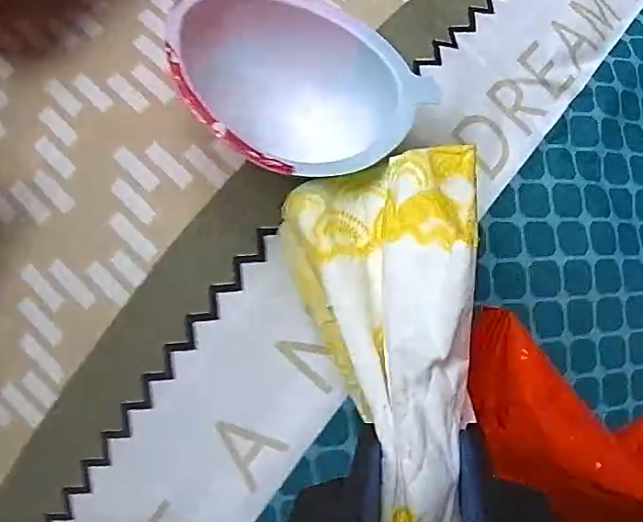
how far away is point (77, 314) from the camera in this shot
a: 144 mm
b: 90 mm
a
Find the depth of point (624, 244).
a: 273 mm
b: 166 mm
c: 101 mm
b
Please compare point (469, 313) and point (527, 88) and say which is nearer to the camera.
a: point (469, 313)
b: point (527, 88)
a
